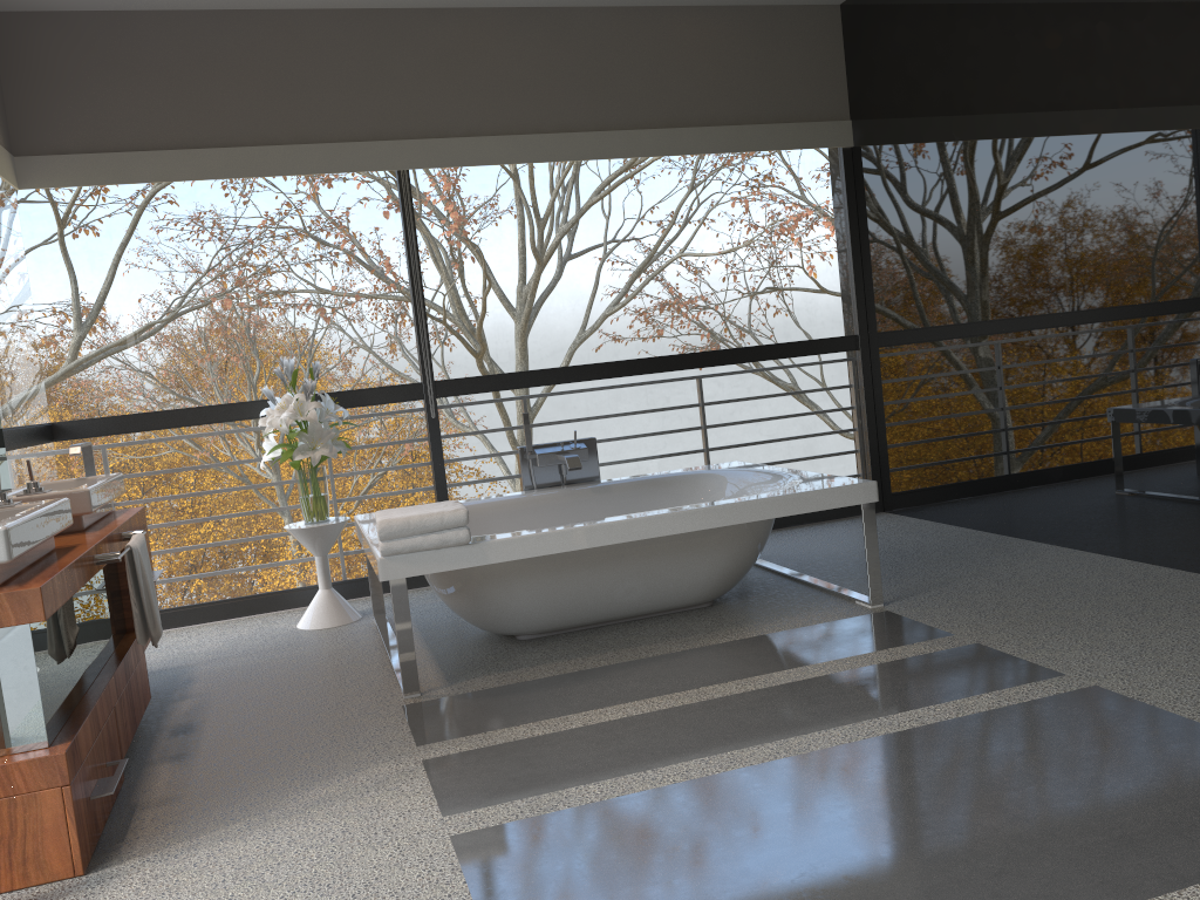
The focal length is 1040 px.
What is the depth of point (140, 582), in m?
3.395
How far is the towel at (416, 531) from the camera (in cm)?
372.9
